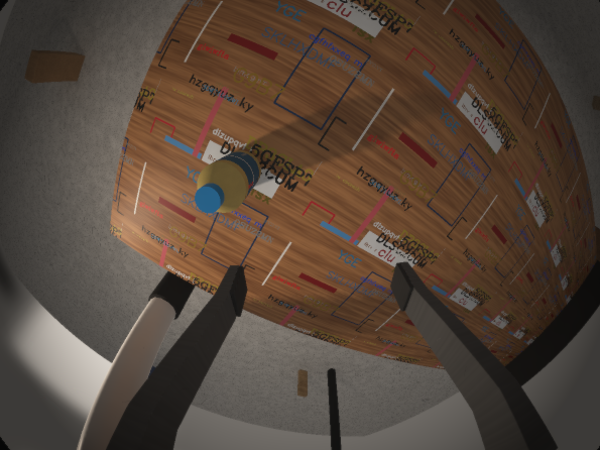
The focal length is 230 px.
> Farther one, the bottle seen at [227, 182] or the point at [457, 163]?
the point at [457, 163]
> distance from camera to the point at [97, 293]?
approx. 171.7 cm
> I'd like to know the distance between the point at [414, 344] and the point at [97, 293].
approx. 279.0 cm
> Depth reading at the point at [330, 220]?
approx. 38.2 cm
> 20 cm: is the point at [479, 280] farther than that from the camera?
yes
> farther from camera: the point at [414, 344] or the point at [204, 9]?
the point at [414, 344]
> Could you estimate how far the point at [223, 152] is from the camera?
approx. 33.6 cm
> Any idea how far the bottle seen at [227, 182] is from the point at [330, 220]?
approx. 19.6 cm
